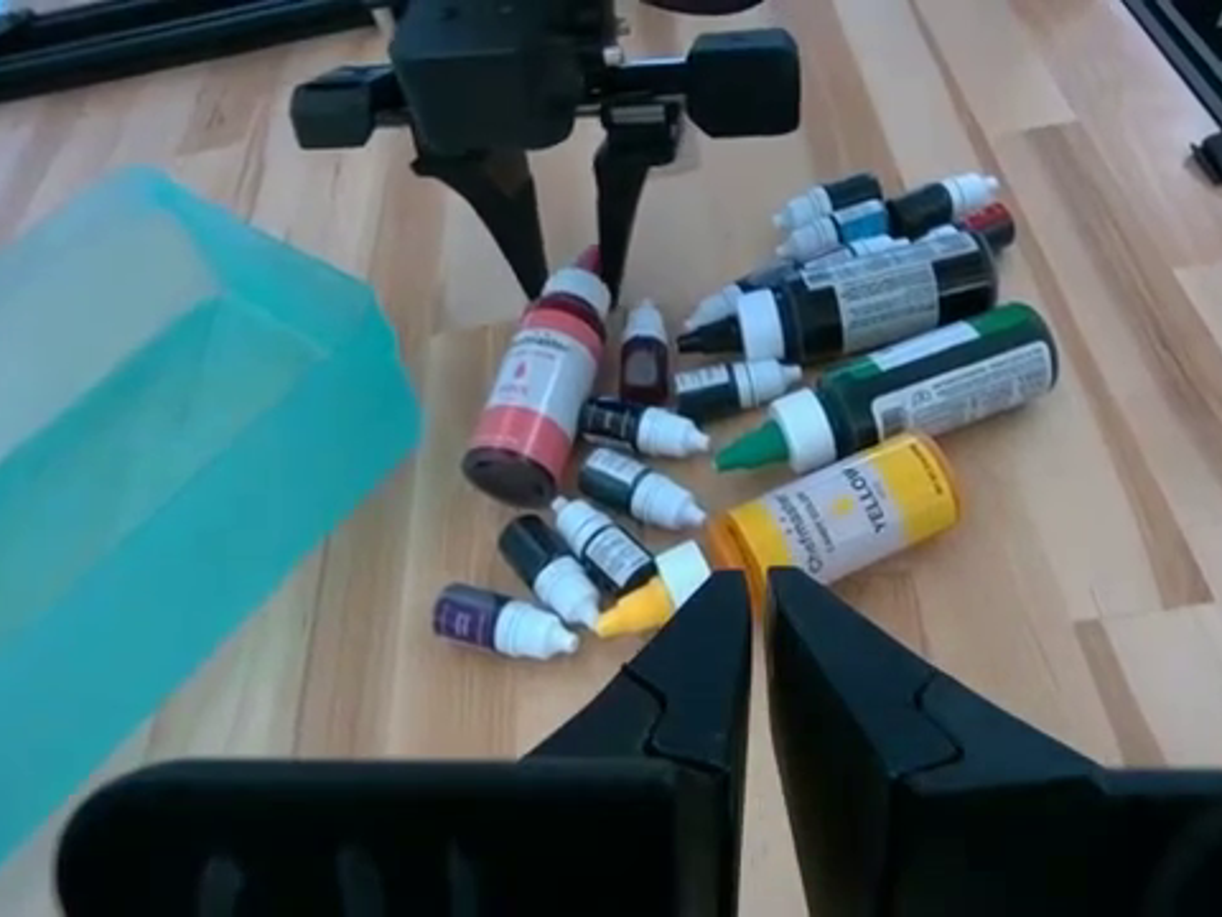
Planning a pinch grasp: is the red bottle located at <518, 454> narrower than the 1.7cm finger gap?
Nope.
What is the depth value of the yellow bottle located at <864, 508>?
25.2cm.
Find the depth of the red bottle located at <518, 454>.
28.4cm.
